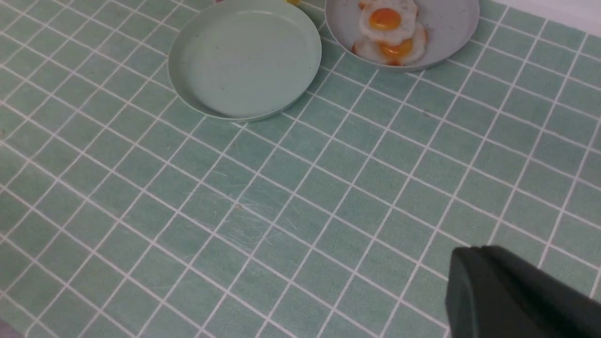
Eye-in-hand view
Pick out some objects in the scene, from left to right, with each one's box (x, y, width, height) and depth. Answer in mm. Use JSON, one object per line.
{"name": "light green plate", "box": [168, 0, 153, 121], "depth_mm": 541}
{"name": "gray plate", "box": [325, 0, 154, 72], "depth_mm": 539}
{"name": "fried egg", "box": [352, 23, 76, 43], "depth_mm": 517}
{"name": "fried egg", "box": [359, 0, 58, 46], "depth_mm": 519}

